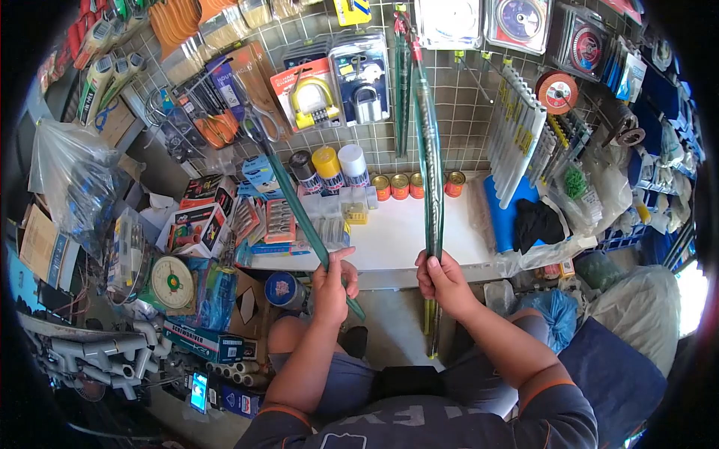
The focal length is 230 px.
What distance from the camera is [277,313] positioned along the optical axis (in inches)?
30.35

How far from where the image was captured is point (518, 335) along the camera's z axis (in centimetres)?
28.9

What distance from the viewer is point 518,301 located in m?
0.623

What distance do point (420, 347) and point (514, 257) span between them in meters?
0.511

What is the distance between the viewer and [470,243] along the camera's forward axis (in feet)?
2.009

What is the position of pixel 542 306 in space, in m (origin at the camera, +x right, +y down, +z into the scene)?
(0.566, 0.272, 0.511)

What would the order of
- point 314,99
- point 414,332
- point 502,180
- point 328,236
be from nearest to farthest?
point 314,99 < point 502,180 < point 328,236 < point 414,332

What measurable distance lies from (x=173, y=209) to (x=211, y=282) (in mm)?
330

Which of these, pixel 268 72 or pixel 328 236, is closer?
pixel 268 72

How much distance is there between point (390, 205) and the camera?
27.76 inches

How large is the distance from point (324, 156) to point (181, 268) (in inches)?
19.42

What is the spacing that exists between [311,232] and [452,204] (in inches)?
18.60

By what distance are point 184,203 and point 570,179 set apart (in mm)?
1251

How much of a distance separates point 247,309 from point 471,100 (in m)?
0.894

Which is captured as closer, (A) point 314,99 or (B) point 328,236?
(A) point 314,99

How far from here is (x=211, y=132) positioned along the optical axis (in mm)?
477

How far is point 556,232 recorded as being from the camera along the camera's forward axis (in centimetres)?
49.0

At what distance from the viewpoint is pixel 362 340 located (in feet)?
2.688

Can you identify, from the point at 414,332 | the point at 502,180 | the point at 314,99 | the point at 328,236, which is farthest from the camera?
the point at 414,332

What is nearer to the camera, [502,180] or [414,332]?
[502,180]

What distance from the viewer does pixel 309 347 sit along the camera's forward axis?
362 millimetres

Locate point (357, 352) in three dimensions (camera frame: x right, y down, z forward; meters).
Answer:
(-0.011, 0.518, 0.792)

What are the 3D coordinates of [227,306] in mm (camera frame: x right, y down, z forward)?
(-383, 253, 551)
